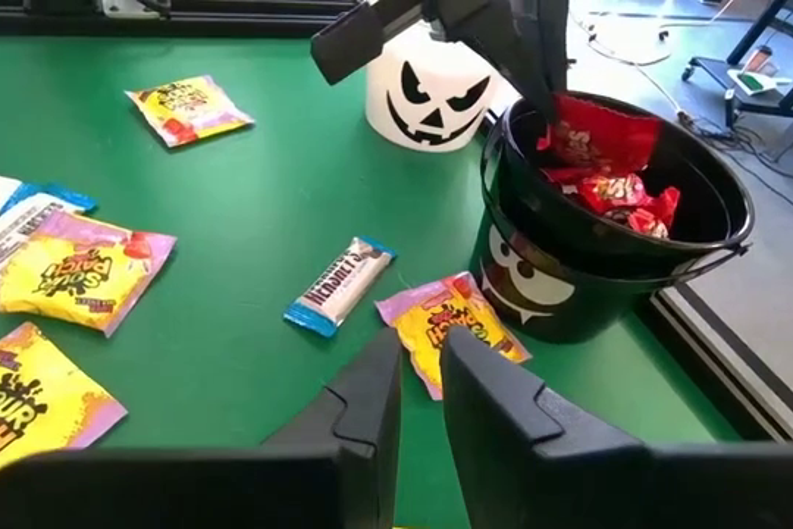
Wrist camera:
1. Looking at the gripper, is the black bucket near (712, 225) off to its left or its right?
Right, as far as I can tell.
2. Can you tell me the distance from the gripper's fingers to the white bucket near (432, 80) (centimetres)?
Roughly 32.7 cm.
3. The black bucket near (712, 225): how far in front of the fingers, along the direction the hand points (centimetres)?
17.9 cm more.
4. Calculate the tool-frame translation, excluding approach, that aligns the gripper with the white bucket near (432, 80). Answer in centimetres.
The gripper should go 3.1 cm right and 6.1 cm up.
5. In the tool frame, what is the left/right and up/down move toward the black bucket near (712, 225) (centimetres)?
In the gripper's own frame, pointing the fingers straight at the black bucket near (712, 225) calls for a shift of 18.7 cm right and 2.1 cm down.
